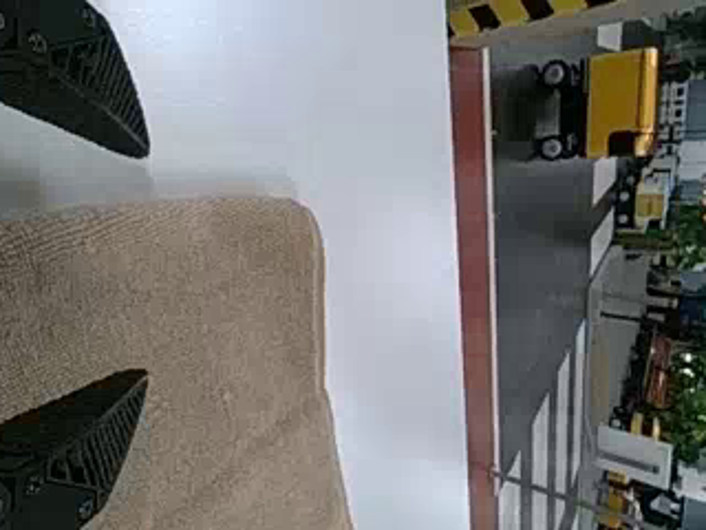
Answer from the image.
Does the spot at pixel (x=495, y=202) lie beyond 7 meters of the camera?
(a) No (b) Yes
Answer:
a
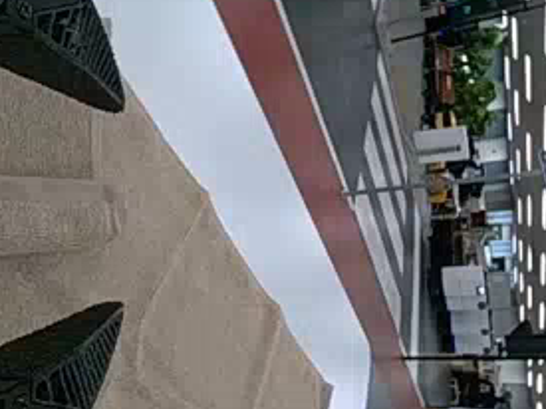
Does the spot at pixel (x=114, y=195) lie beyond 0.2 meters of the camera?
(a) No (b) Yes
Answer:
b
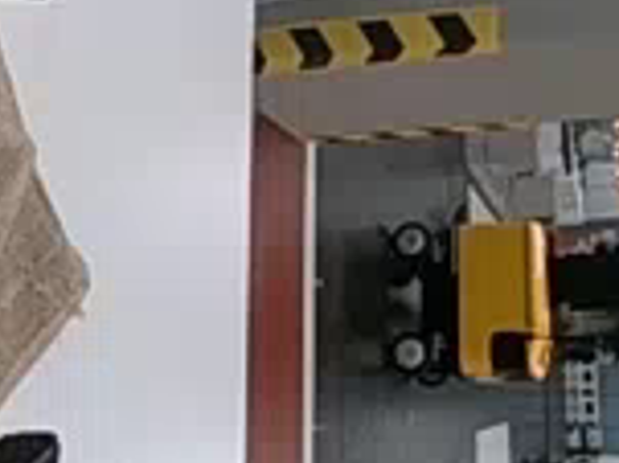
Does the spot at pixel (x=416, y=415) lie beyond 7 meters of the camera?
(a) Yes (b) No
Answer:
b
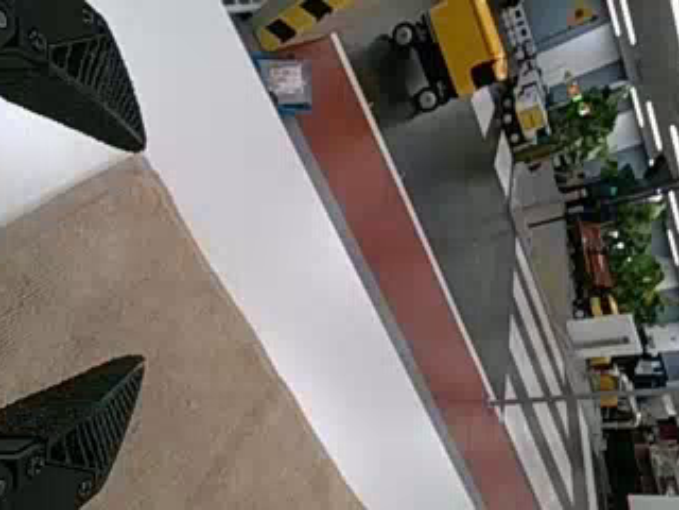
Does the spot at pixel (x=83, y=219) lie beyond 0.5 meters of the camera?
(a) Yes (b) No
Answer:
b
